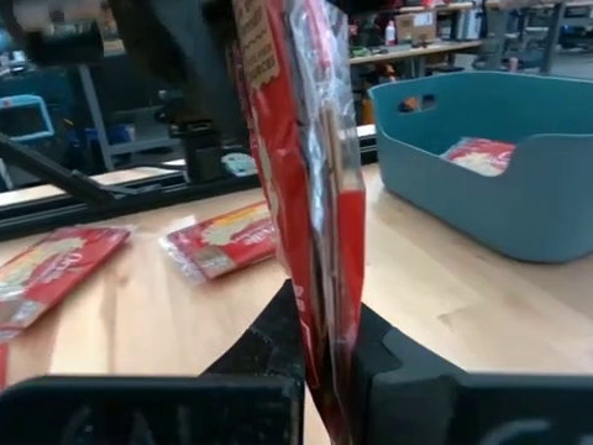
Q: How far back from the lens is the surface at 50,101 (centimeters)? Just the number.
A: 201.6
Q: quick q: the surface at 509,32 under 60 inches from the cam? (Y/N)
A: N
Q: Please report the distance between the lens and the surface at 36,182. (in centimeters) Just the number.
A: 227.5
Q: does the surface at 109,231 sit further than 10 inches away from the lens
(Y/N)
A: Y
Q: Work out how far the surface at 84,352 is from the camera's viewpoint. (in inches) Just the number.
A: 11.1
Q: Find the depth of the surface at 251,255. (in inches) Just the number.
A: 14.5
